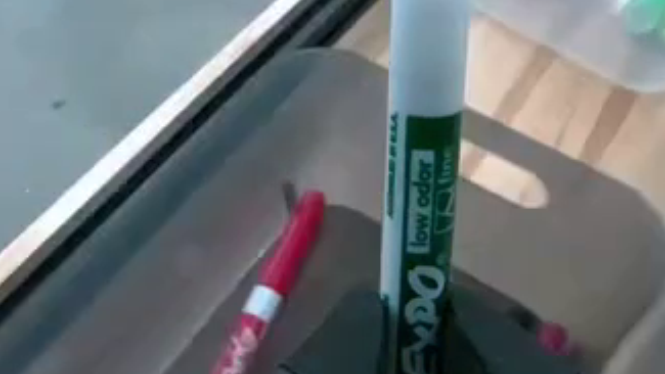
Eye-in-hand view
Prompt: What is the depth value of point column 1, row 201? Give it in m. Leave out the unit.
Response: 1.369

Prompt: Out of point column 46, row 27 and point column 578, row 274, which is closer in?
Response: point column 578, row 274

Prompt: Let me know the depth of point column 332, row 231. Give it in m. Leave out the unit.
Response: 0.283

